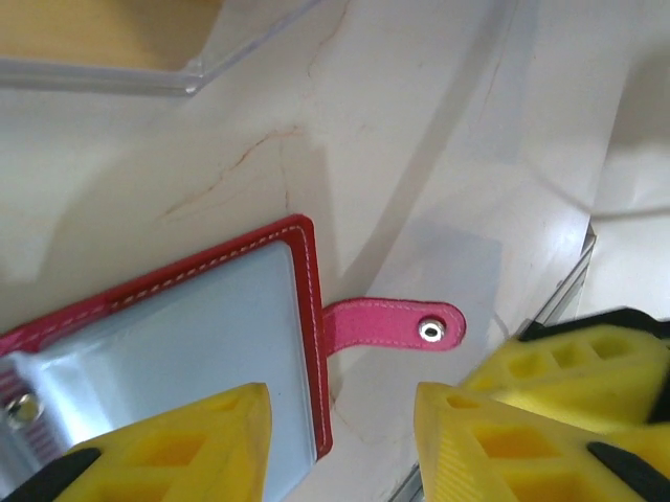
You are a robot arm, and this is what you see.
**What distance is pixel (236, 86) from the camera at?
[1] 0.172 m
[2] 0.096 m
[3] 0.308 m**
2

**Depth-wise, which is further back, pixel (606, 141) or pixel (253, 309)?
[1] pixel (253, 309)
[2] pixel (606, 141)**
2

**Pixel (445, 252) is further than pixel (183, 267) by how much?
[1] 0.024 m
[2] 0.051 m
[3] 0.011 m
[4] 0.110 m**
4

**How far apart are pixel (253, 309) and pixel (183, 267) in real space, point to point?
[1] 0.035 m
[2] 0.022 m**
2

**Looking at this photo, is pixel (639, 267) farther from the camera than pixel (45, 302)?
[1] No
[2] Yes**
2

**In three-dimensional space, how far apart are pixel (445, 252) and pixel (639, 267)?
[1] 0.460 m
[2] 0.112 m
[3] 0.226 m
[4] 0.055 m**
1

**I want to know how far pixel (606, 141) is from pixel (236, 86).
[1] 0.321 m
[2] 0.451 m**
2

